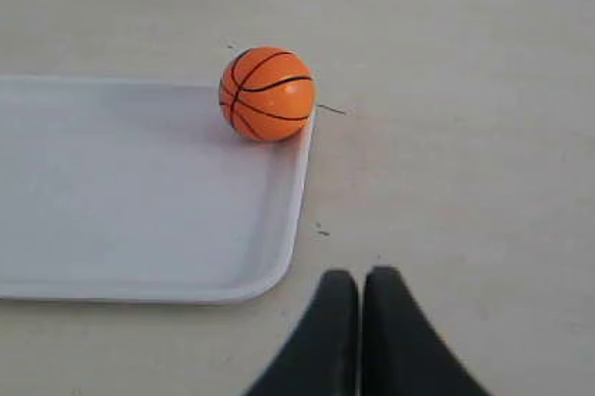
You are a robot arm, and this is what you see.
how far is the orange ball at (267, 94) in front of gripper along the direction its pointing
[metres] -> Approximately 0.295 metres.
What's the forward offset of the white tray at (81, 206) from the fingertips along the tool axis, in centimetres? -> Something like 26.1 centimetres.
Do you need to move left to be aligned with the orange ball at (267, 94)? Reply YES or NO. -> YES.
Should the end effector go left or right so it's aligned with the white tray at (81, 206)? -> The white tray at (81, 206)? left.
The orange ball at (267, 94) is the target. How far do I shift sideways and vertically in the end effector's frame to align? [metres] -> It's 0.053 metres to the left and 0.051 metres down.
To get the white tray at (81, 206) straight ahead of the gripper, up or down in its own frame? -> In the gripper frame, pointing straight at the white tray at (81, 206) requires the gripper to move down.
